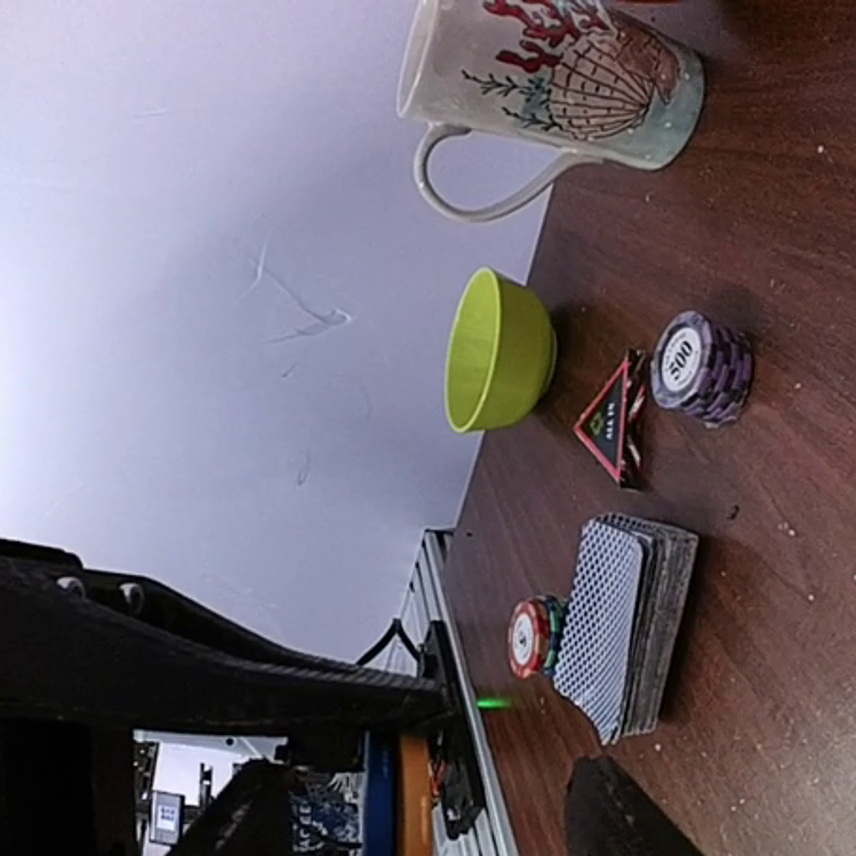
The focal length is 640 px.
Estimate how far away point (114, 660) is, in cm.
7.8
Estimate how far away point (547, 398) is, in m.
0.42
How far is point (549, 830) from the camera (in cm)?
31.7
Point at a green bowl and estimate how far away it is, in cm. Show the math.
Location: (504, 338)
Endpoints: (501, 276), (501, 427)
Size in pixels = 427 − 276 = 151 px
Real size ≈ 9.6 cm
Depth = focal length × real size / size in pixels = 640 × 9.6 / 151 = 40.7 cm
